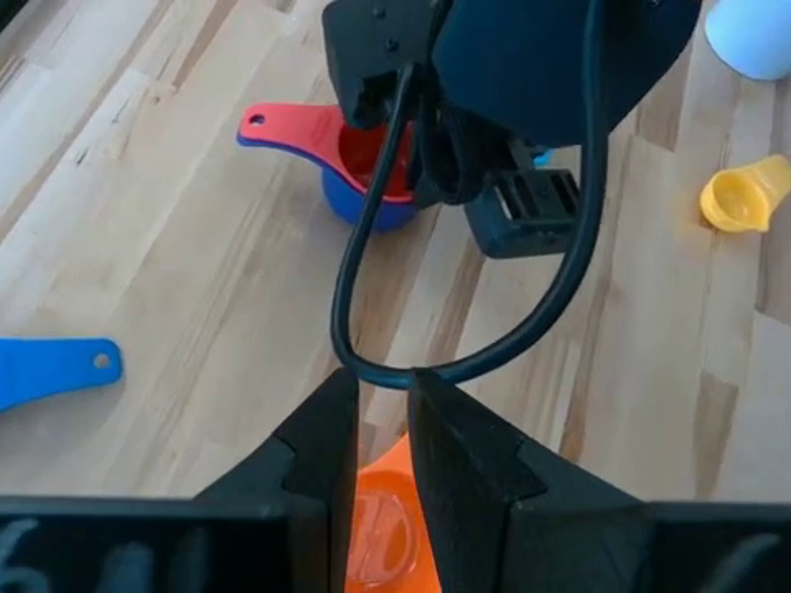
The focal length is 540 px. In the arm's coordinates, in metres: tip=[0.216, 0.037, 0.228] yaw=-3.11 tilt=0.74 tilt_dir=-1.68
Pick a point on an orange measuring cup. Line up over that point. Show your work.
Orange measuring cup: pixel (389, 559)
Spot straight below the gripper: (306, 476)
Gap right in the image ≈ 0.052 m
Gap up in the image ≈ -0.048 m
Image right, in the arm's axes = (cos(yaw), sin(yaw)) = (cos(-3.11), sin(-3.11)) = (-1.000, -0.032)
Image up, in the arm's axes = (-sin(yaw), cos(yaw)) = (0.032, -1.000)
Move = gap right × image right + gap up × image up = 0.052 × (-1.000, -0.032) + (-0.048) × (0.032, -1.000) = (-0.054, 0.046) m
Goal = tip + move = (0.216, 0.037) + (-0.054, 0.046) = (0.162, 0.083) m
Length of the move = √((-0.054)² + 0.046²) = 0.071 m
Lined up before the move (within 0.02 m)? 0.071 ≥ 0.02, so no
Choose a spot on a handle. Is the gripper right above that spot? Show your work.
Handle: pixel (294, 129)
Spot straight below the gripper: (306, 476)
Gap right in the image ≈ -0.018 m
Gap up in the image ≈ 0.192 m
Image right, in the arm's axes = (cos(yaw), sin(yaw)) = (cos(-3.11), sin(-3.11)) = (-1.000, -0.032)
Image up, in the arm's axes = (-sin(yaw), cos(yaw)) = (0.032, -1.000)
Move = gap right × image right + gap up × image up = -0.018 × (-1.000, -0.032) + 0.192 × (0.032, -1.000) = (0.024, -0.191) m
Goal = tip + move = (0.216, 0.037) + (0.024, -0.191) = (0.240, -0.154) m
Length of the move = √(0.024² + (-0.191)²) = 0.193 m
Lined up (within 0.02 m)? 0.193 ≥ 0.02, so no
